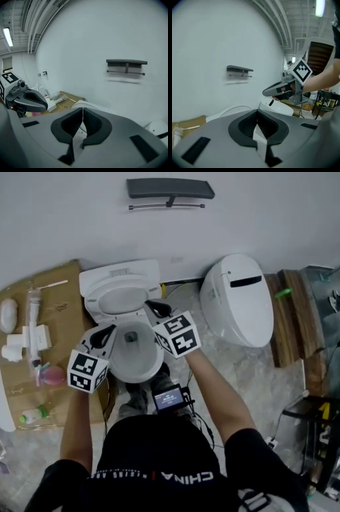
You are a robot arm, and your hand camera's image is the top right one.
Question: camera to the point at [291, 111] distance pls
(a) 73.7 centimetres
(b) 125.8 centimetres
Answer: (a) 73.7 centimetres

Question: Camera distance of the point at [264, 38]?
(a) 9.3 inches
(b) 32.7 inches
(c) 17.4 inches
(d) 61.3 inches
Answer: (b) 32.7 inches

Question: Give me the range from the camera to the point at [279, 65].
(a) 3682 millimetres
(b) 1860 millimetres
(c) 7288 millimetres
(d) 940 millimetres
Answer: (b) 1860 millimetres

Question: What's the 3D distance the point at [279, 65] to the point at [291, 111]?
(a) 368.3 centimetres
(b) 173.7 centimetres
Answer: (b) 173.7 centimetres

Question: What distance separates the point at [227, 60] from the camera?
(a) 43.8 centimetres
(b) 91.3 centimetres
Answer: (a) 43.8 centimetres

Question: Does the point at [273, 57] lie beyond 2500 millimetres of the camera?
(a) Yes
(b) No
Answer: (b) No

